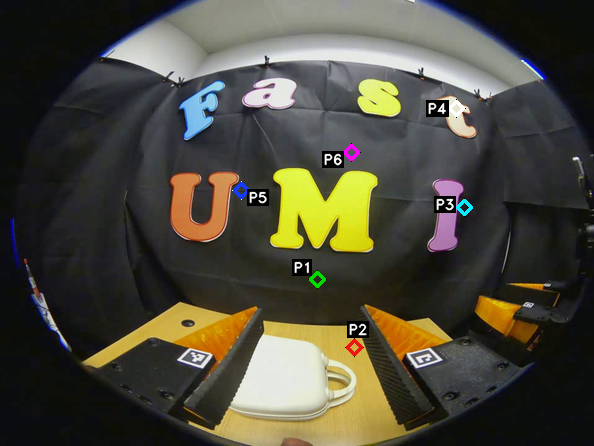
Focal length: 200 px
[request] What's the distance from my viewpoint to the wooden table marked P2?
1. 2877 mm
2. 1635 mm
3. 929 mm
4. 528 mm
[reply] 4
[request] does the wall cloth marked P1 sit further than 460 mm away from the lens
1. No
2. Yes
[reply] 2
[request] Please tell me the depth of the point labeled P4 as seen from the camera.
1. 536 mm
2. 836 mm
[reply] 1
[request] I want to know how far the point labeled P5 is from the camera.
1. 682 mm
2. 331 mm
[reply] 1
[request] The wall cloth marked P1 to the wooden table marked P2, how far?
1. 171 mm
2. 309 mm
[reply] 2
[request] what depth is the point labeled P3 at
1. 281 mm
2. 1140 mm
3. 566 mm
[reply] 3
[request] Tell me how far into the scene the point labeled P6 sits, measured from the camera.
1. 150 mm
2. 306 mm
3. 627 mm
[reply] 3
